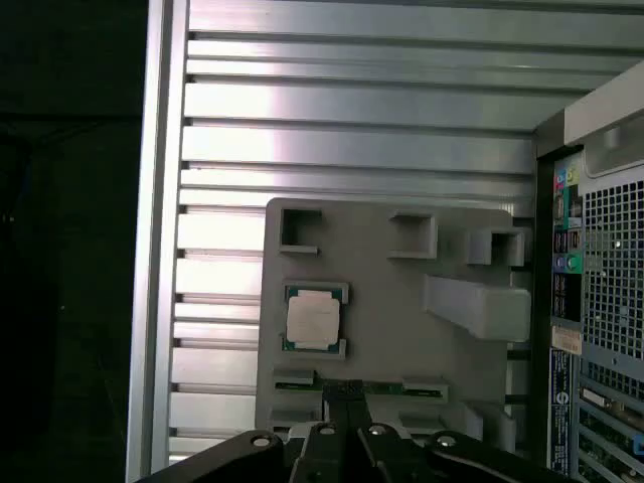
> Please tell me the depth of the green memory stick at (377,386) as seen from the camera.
Estimated at 34 centimeters.
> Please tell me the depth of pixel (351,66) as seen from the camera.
Estimated at 36 centimeters.
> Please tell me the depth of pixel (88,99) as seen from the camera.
Estimated at 120 centimeters.
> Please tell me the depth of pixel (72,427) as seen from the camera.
Estimated at 119 centimeters.
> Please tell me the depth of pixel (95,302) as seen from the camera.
Estimated at 120 centimeters.
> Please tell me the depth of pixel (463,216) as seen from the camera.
Estimated at 35 centimeters.
